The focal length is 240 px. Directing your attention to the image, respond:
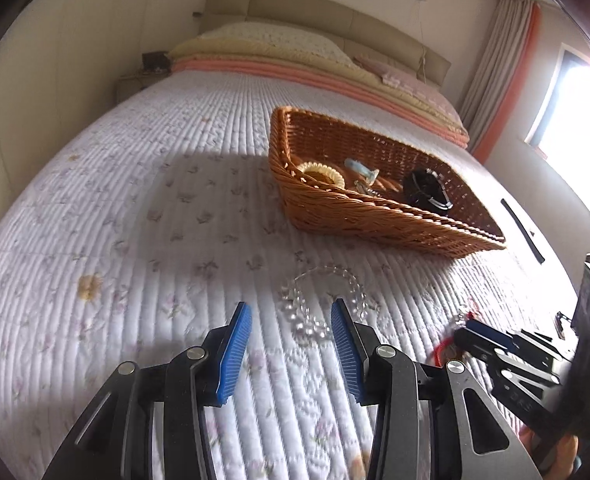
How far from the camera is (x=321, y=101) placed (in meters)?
0.665

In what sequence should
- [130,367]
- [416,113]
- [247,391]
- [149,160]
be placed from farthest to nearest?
[416,113] → [149,160] → [247,391] → [130,367]

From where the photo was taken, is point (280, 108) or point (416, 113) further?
point (416, 113)

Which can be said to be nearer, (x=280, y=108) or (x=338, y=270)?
(x=338, y=270)

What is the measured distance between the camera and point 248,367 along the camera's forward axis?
0.119m

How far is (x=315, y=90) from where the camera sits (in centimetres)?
83.4

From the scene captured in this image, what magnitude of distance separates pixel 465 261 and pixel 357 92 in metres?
1.012

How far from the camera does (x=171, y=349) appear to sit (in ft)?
0.367

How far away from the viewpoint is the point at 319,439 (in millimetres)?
96

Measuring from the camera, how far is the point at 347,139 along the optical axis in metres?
0.289

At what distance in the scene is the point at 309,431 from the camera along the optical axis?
0.099 metres

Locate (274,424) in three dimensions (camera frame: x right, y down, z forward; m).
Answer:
(-0.011, 0.097, 0.099)

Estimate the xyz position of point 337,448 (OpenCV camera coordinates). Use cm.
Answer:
(2.4, 11.5, 9.4)

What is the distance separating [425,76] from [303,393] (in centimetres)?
212.6

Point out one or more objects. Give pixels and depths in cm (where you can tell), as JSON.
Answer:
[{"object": "clear bead bracelet", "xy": [323, 298]}, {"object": "cream hair tie", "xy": [322, 171]}, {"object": "dark comb", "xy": [522, 228]}, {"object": "wicker basket", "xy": [370, 220], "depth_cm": 17.5}, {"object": "white quilted bedspread", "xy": [137, 224], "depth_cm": 16.3}]

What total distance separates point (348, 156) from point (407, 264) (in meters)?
0.165

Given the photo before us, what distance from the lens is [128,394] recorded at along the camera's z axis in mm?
52

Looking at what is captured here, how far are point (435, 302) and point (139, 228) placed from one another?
0.264 m
